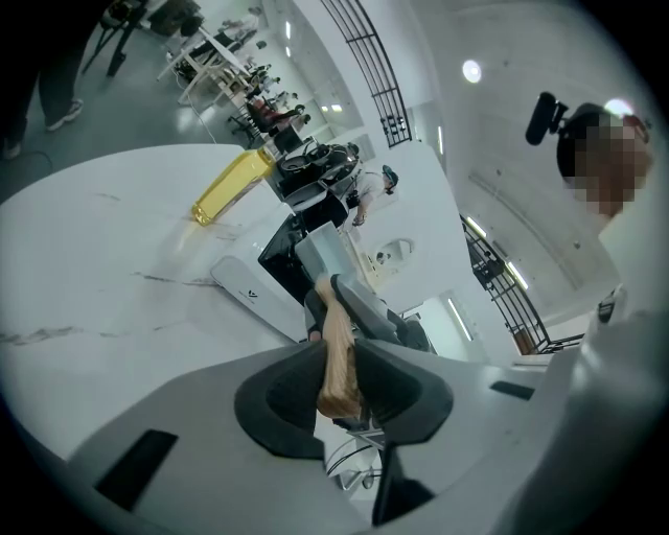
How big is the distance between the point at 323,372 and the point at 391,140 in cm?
547.4

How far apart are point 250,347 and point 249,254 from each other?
0.159m

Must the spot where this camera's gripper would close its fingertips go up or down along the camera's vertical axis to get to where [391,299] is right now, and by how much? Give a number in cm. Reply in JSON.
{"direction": "down", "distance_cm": 41.8}

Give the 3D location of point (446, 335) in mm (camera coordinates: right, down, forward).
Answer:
(2904, 1860, 3502)

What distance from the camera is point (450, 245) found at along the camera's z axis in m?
2.058

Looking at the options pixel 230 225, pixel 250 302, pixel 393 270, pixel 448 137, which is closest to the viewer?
pixel 250 302

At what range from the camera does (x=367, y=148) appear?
3.803 m

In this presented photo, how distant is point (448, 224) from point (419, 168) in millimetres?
1669

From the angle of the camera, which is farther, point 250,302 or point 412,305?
point 412,305

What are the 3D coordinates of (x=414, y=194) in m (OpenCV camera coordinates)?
(1.459, -1.356, 2.674)

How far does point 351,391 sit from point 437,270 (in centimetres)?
239.5

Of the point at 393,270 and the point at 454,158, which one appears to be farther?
the point at 454,158

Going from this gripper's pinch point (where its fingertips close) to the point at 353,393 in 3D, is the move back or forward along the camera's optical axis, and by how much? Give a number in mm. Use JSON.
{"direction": "back", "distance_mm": 22}

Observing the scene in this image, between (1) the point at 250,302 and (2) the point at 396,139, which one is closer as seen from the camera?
(1) the point at 250,302

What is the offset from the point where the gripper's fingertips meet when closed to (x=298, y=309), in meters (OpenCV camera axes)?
(-0.078, 0.025, 0.164)

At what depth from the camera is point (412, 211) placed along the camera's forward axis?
8.330ft

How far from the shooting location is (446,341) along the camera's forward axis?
135.76 inches

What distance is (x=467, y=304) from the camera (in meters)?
3.249

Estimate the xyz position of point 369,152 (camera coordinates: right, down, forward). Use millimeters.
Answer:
(909, -3251, 3867)

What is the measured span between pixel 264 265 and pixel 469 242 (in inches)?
196.09

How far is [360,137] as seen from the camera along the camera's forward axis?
355.4 centimetres

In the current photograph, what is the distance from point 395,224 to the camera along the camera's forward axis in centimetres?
257.5

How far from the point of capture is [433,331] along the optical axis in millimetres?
3692

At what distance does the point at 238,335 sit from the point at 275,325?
7.0cm

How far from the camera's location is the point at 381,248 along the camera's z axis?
2503mm

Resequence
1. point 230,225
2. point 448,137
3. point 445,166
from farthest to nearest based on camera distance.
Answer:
point 445,166, point 448,137, point 230,225

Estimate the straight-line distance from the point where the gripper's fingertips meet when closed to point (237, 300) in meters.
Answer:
0.236
